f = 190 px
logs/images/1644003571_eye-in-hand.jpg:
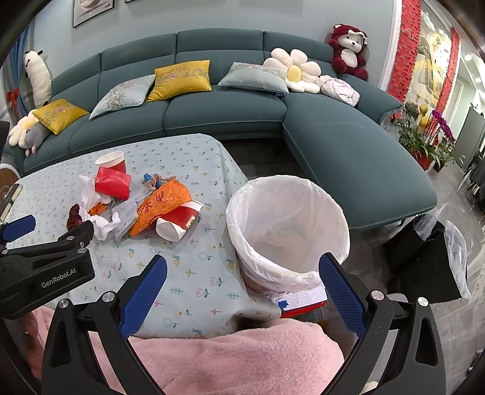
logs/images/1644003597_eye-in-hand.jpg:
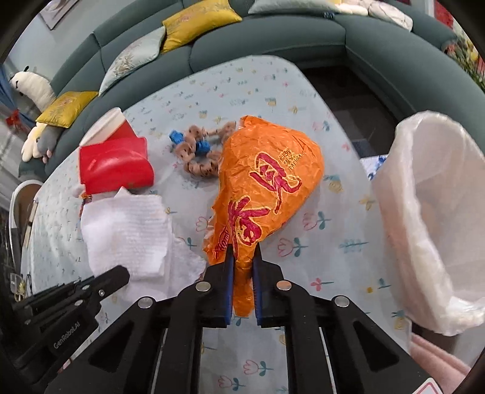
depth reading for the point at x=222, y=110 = 24 cm
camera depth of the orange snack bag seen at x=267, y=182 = 11 cm
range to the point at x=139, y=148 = 19 cm
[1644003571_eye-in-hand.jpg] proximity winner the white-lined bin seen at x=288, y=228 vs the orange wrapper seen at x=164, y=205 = the orange wrapper
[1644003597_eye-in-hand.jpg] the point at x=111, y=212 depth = 13 cm
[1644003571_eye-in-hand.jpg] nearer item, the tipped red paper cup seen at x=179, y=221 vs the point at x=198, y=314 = the point at x=198, y=314
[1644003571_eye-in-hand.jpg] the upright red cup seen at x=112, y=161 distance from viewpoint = 37 cm
